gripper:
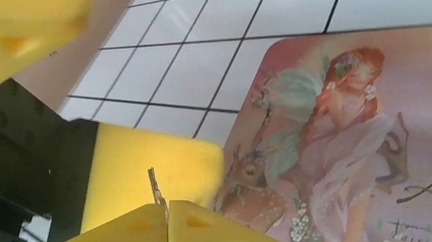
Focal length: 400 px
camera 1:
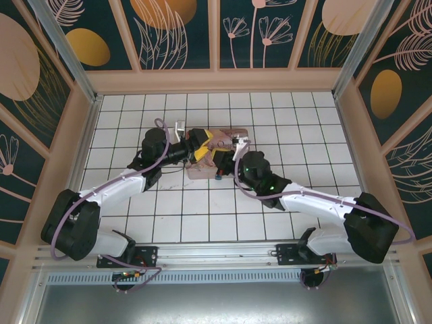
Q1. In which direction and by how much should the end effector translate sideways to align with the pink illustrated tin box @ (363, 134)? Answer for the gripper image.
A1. right by 0.109 m

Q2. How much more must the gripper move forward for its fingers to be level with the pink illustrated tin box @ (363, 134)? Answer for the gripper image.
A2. 0.113 m

